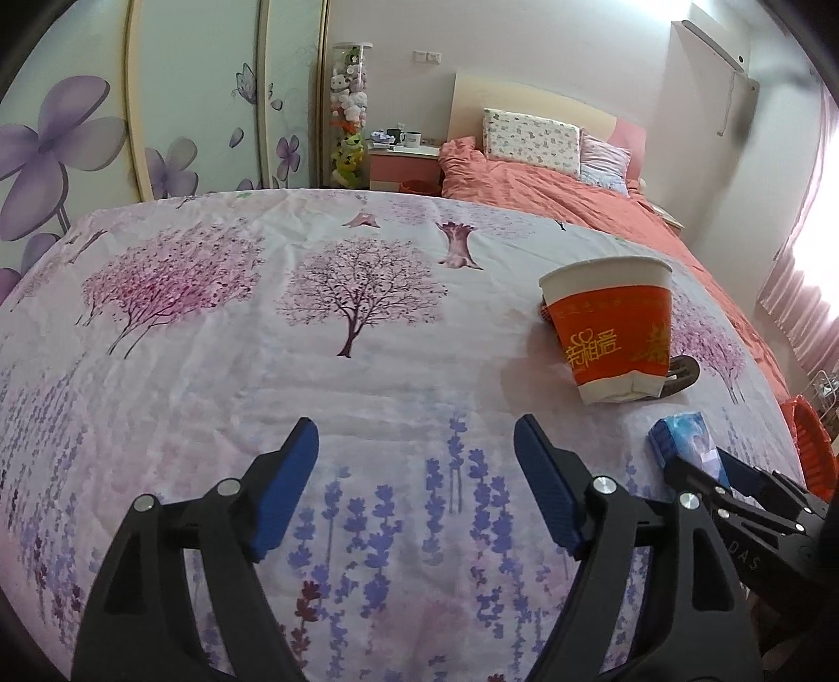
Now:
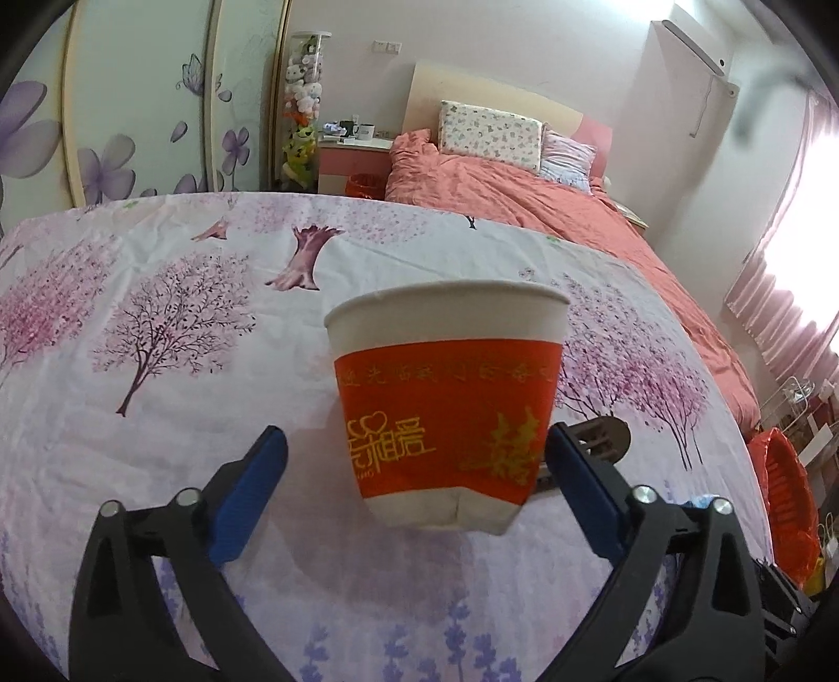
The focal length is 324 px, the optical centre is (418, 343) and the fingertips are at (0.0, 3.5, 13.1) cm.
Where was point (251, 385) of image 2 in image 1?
[464, 331]
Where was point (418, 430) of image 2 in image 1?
[613, 336]
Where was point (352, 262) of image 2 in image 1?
[495, 251]
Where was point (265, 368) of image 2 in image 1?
[469, 319]
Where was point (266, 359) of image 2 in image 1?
[467, 314]
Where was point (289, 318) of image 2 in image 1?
[470, 287]
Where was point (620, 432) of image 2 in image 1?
[693, 365]
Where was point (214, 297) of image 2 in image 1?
[398, 270]
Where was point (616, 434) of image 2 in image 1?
[690, 365]
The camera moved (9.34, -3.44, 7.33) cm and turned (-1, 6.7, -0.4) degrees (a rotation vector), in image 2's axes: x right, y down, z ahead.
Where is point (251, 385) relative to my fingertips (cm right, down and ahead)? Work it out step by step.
Same point in image 1: (464, 331)
Lens distortion: too large to triangulate
Depth by eye: about 15.2 cm
Right of the camera: about -8.7 cm
Down from the camera: about 2.2 cm
Offset = (right, down, depth) - fingertips = (-8.7, 2.2, 15.2) - (0.0, 3.5, 13.1) = (-8.7, -1.3, 2.1) cm
Would closing now pinch that exact spot? no
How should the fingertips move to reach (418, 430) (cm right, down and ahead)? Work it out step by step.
Same point in image 1: (613, 336)
Lens distortion: too large to triangulate
Depth by eye: about 10.1 cm
Right of the camera = (x - centre x) * depth / focal length = (418 - 418) * 10.1 / 324 = 0.0 cm
Down from the camera = (y - centre y) * depth / focal length = (430 - 343) * 10.1 / 324 = 2.7 cm
Offset = (right, down, depth) - fingertips = (0.0, 2.7, 10.1) - (0.0, 3.5, 13.1) = (0.0, -0.8, -3.0) cm
Would closing now pinch that exact spot? maybe
